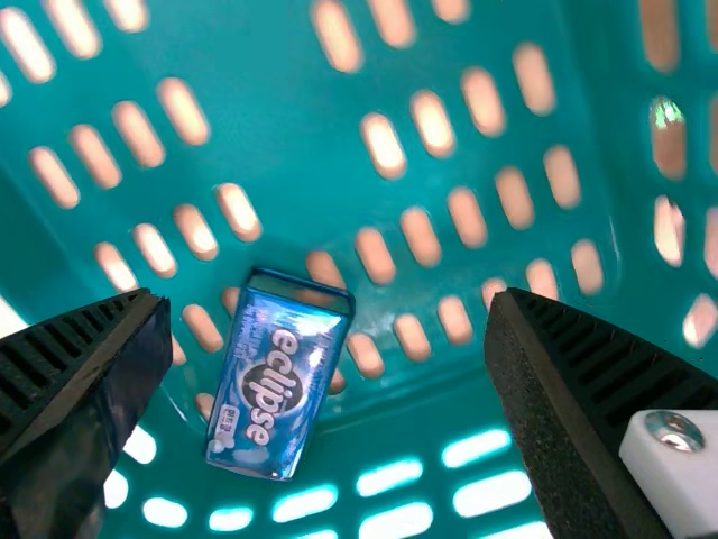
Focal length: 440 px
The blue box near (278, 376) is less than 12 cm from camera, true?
no
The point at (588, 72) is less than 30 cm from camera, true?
yes
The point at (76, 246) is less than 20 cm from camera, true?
yes
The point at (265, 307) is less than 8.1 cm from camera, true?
no
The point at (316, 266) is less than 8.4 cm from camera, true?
no
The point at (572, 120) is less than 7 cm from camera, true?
no
